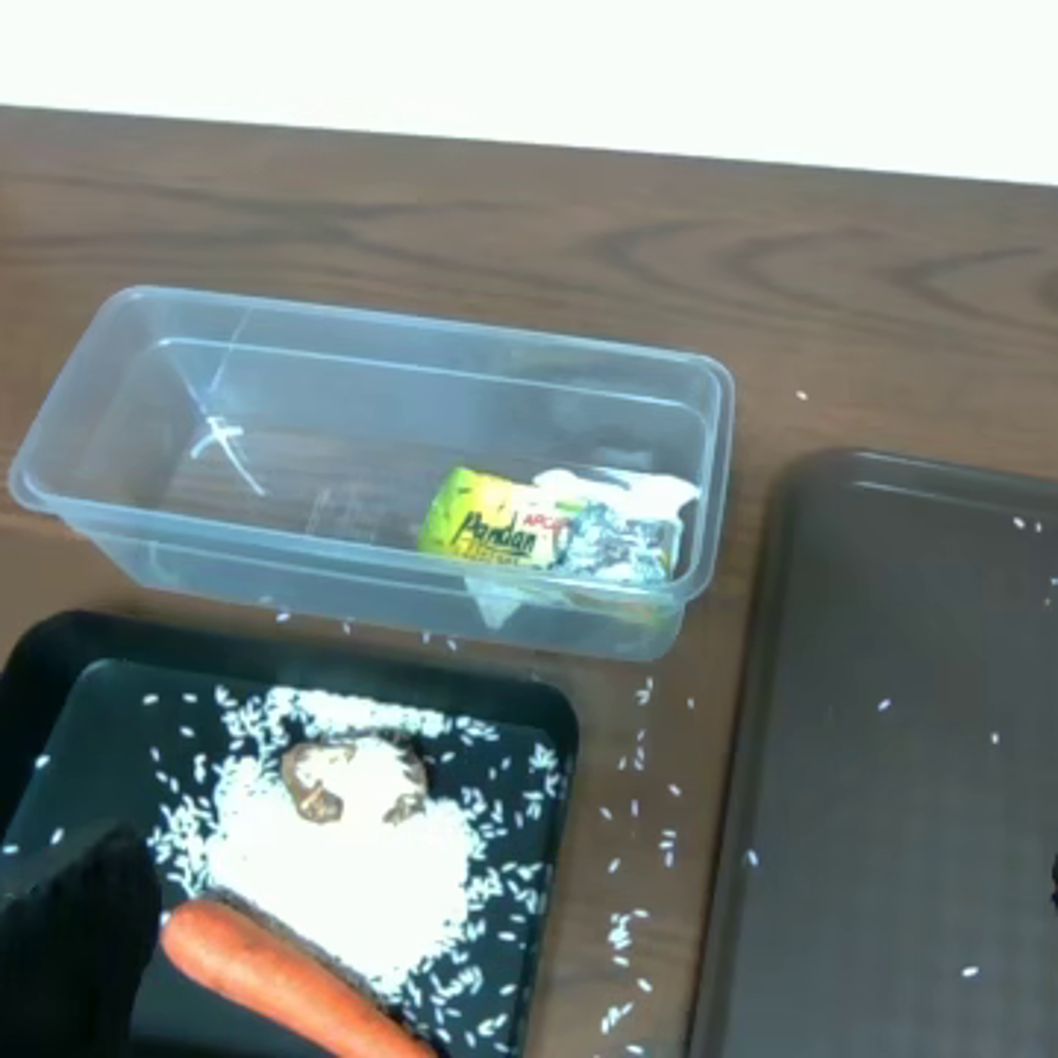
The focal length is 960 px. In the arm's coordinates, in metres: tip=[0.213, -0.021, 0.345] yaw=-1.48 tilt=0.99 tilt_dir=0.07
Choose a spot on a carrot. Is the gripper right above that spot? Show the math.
Carrot: at (236, 959)
Where the gripper would land: (583, 1036)
Gap right in the picture ≈ -0.144 m
Gap up in the picture ≈ 0.027 m
Picture right, in the arm's axes = (cos(yaw), sin(yaw)) = (cos(-1.48), sin(-1.48)) = (0.091, -0.996)
Picture up, in the arm's axes = (-sin(yaw), cos(yaw)) = (0.996, 0.091)
Move = gap right × picture right + gap up × picture up = -0.144 × (0.091, -0.996) + 0.027 × (0.996, 0.091) = (0.014, 0.146) m
Goal = tip + move = (0.213, -0.021) + (0.014, 0.146) = (0.227, 0.125) m
Distance to move = √(0.014² + 0.146²) = 0.147 m
Lined up (within 0.02 m)? 0.147 ≥ 0.02, so no
